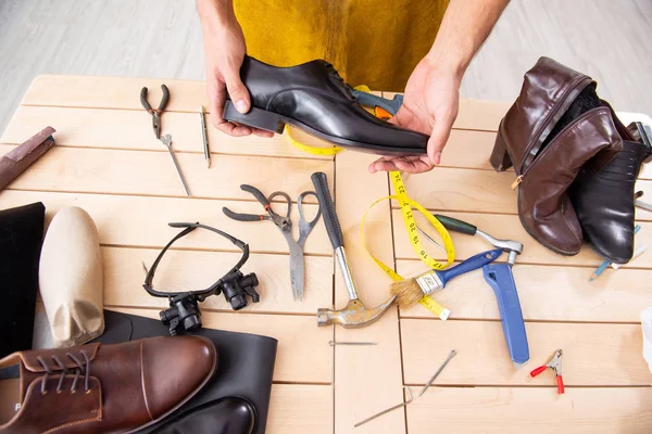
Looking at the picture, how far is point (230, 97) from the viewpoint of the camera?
1002 millimetres

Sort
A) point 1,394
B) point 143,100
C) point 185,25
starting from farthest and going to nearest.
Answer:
point 185,25
point 143,100
point 1,394

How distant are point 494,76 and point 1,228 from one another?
2329 millimetres

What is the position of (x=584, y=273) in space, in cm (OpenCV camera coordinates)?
(65, 14, 108)

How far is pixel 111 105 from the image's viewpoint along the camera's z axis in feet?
4.23

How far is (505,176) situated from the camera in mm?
1249

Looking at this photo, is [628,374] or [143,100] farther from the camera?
[143,100]

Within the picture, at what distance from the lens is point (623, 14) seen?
107 inches

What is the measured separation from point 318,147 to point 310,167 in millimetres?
81

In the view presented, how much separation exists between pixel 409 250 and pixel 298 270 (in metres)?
0.29

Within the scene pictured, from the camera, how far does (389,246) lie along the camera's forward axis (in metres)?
1.09

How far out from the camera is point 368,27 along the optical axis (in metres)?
1.26

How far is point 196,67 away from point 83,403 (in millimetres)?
1857

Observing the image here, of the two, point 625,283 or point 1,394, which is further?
point 625,283

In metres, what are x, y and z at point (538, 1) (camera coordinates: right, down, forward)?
(1.39, -1.42, 2.81)

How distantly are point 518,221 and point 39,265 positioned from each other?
1186 millimetres

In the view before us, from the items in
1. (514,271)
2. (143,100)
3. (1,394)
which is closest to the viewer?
(1,394)

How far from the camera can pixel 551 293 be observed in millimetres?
1043

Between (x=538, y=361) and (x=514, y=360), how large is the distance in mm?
68

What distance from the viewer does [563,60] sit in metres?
2.46

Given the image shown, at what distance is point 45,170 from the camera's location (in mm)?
1150

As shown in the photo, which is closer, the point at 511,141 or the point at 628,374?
the point at 628,374

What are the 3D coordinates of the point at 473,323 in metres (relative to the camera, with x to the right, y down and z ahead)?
(0.34, 0.25, 0.98)
